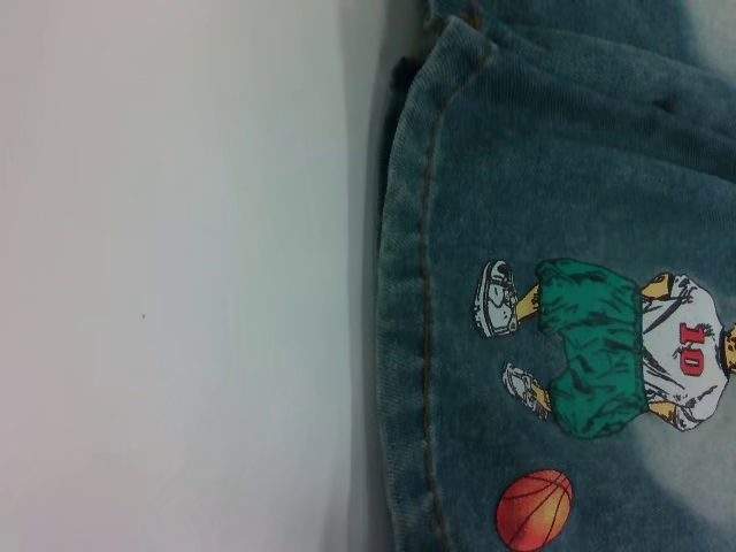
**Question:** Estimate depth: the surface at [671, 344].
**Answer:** approx. 27.0 centimetres

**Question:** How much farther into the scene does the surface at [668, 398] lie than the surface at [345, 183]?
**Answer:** approx. 7.3 centimetres

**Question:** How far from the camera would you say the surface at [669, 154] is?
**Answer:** approx. 26.7 centimetres

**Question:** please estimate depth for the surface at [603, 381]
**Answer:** approx. 24.7 centimetres

